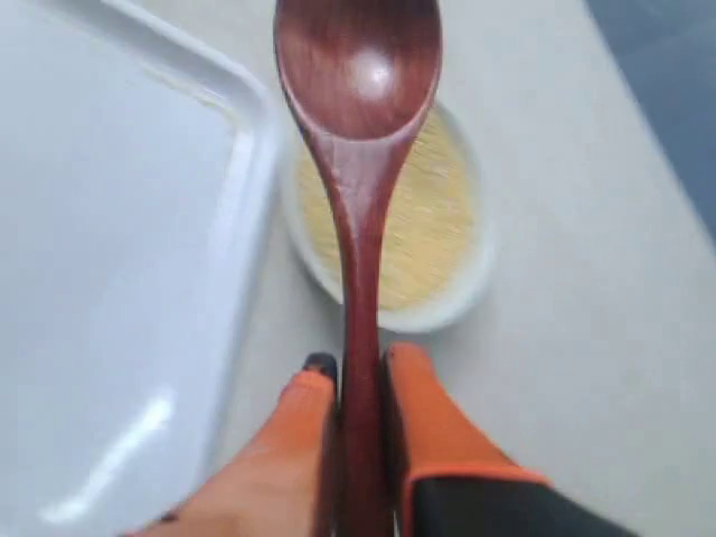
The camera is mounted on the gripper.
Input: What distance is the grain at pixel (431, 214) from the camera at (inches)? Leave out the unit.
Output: 12.3
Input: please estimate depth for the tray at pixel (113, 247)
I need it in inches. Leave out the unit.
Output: 10.0
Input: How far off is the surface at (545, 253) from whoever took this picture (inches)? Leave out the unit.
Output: 16.0
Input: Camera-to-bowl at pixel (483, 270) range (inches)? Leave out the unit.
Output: 11.8
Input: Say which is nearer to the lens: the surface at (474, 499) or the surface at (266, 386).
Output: surface at (474, 499)
